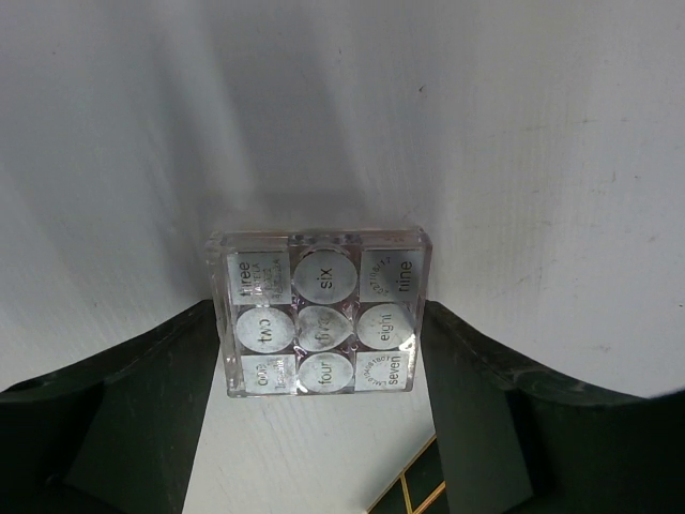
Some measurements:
Determine the additional camera distance of pixel column 128, row 302 over pixel column 442, row 93. Use cm. -> 2.8 cm
Pixel column 231, row 145 is how far from pixel column 442, row 93 (cm)? -> 6.2 cm
Seen from the camera, which is farther off, pixel column 56, row 317 or pixel column 384, row 139? -> Pixel column 56, row 317
How far does pixel column 56, row 317 sit from pixel column 31, row 328 (cm)? -> 1.1 cm
Distance between pixel column 634, row 328 and pixel column 384, row 139 please
Use cm. -> 12.9 cm
What's the distance from my viewpoint to pixel column 231, row 145 (cm)? -> 12.1 cm
What's the range from the camera to pixel column 634, row 328 (cm)? -> 16.5 cm
